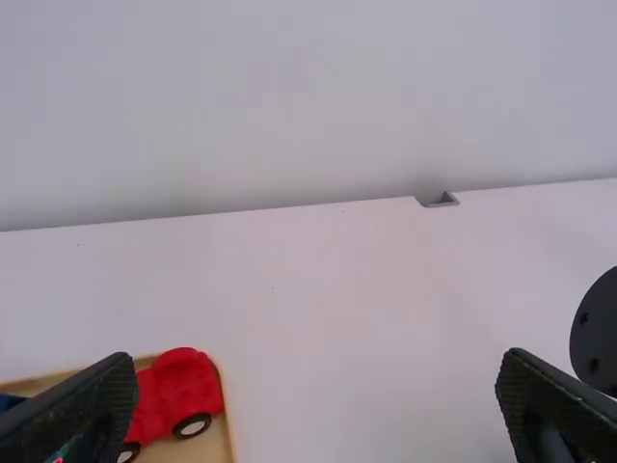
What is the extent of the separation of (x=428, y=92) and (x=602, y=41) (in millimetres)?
262

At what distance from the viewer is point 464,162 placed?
23.00 inches

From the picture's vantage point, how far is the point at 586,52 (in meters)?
0.52

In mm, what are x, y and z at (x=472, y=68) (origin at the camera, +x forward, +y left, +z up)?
(479, -200, 214)

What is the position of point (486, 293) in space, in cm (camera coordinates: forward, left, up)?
(43.0, -19.4, -6.7)

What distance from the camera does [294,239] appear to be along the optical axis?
0.46m

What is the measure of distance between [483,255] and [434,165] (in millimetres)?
161

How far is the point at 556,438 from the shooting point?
80 mm

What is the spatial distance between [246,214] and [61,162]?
208mm

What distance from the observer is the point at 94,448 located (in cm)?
8.0

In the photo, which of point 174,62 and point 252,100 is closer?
point 174,62

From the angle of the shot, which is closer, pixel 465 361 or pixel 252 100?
pixel 465 361

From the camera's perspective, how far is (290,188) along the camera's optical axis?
51.5 centimetres

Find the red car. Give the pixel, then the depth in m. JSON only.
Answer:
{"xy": [178, 391], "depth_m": 0.274}

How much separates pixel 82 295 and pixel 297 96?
0.31m

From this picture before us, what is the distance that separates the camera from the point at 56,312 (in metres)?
0.34

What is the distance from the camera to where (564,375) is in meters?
0.08

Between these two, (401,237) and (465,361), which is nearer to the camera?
(465,361)
